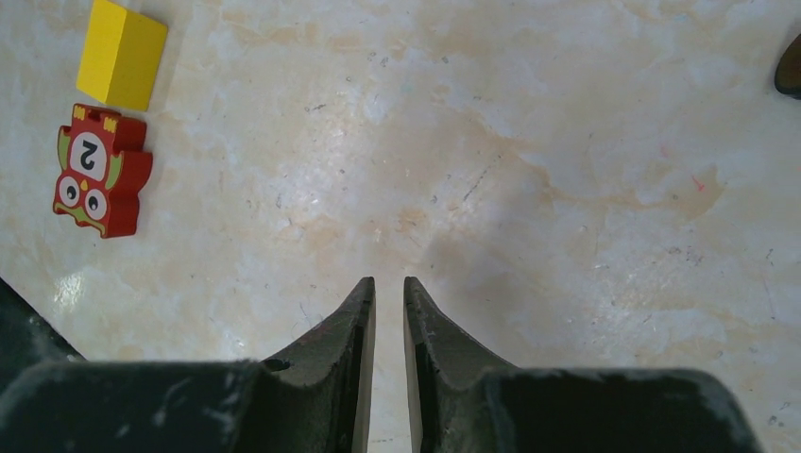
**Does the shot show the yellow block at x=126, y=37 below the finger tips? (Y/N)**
N.

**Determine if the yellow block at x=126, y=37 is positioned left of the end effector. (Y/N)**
Y.

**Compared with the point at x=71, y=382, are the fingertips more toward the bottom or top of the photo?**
Top.

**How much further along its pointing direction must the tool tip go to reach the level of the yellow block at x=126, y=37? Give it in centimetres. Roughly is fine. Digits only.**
13

